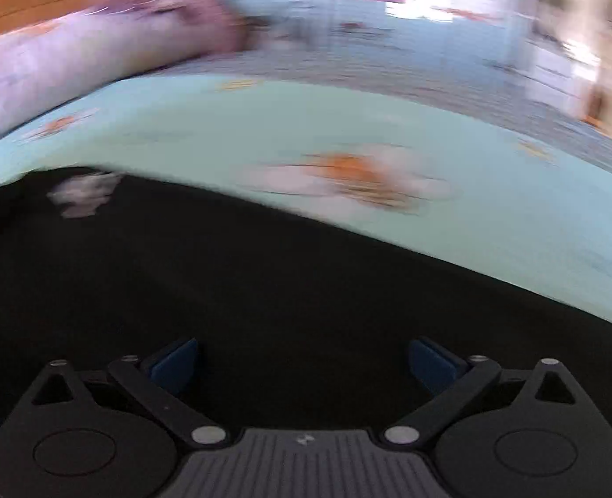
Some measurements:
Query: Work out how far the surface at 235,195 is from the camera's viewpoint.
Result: ~25.8 centimeters.
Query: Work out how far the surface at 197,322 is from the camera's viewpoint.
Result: ~15.4 centimeters.
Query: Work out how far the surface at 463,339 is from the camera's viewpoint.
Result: ~15.3 centimeters.
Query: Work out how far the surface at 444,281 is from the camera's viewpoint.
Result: ~18.0 centimeters.
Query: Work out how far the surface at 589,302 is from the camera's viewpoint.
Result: ~18.1 centimeters.
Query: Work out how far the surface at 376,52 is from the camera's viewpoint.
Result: ~182.2 centimeters.
